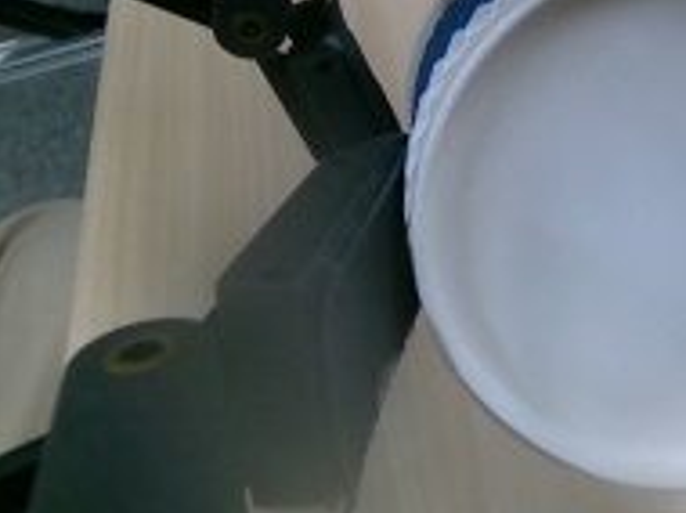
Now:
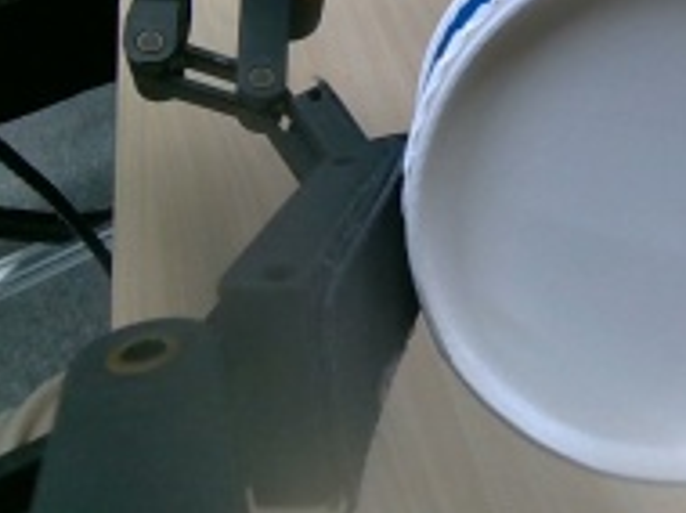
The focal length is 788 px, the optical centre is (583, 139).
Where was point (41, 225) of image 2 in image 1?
[41, 18]
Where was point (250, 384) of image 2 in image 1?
on the gripper
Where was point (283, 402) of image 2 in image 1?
on the gripper
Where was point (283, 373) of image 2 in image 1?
on the gripper
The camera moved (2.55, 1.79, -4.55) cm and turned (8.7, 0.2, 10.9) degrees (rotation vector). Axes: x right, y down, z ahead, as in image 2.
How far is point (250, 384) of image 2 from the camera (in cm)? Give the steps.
Match in image 1: it moves with the camera, so can't triangulate
Depth by eye ≈ 6.7 cm
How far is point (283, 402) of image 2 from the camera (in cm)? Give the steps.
Match in image 1: it moves with the camera, so can't triangulate
Depth by eye ≈ 6.7 cm
